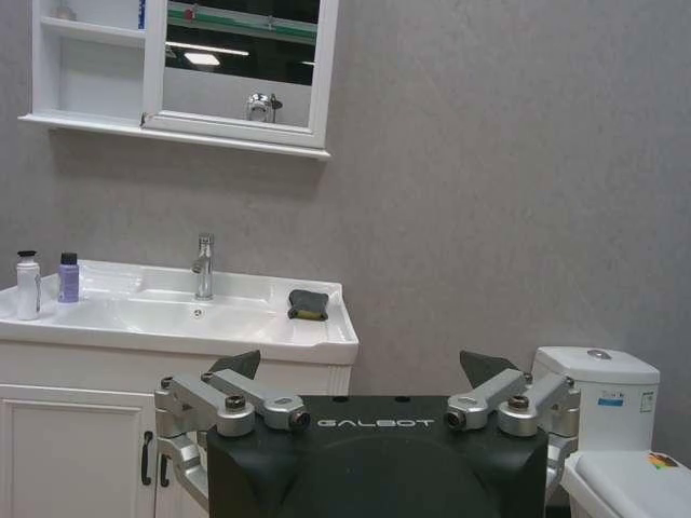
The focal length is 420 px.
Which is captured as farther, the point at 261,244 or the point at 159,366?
the point at 261,244

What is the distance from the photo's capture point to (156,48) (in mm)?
1066

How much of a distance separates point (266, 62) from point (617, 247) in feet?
4.035

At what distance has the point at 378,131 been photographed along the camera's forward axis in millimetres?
1254

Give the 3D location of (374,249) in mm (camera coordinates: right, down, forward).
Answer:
(104, -37, 1313)

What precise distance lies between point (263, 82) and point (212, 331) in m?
0.692

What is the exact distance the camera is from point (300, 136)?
1130 millimetres

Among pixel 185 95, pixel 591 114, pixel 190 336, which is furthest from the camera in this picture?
pixel 591 114

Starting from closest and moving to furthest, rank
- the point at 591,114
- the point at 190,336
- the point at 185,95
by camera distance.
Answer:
the point at 190,336 → the point at 185,95 → the point at 591,114

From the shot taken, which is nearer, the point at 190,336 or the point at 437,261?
the point at 190,336

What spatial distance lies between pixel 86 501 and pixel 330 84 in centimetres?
118.6

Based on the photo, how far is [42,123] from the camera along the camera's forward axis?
1.060 metres

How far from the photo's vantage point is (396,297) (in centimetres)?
134.4

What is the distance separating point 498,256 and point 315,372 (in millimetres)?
771

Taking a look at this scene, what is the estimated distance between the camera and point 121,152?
120.4cm

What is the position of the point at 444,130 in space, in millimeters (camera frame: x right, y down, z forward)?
(312, -397, 1268)

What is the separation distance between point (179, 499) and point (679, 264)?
1630mm

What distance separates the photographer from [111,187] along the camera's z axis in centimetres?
121.8

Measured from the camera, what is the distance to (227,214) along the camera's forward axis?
125.8 cm

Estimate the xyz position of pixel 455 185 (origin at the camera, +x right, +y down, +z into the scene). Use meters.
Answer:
(0.352, -0.236, 1.298)

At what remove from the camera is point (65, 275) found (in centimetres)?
102.7

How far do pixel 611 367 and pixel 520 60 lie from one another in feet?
3.152
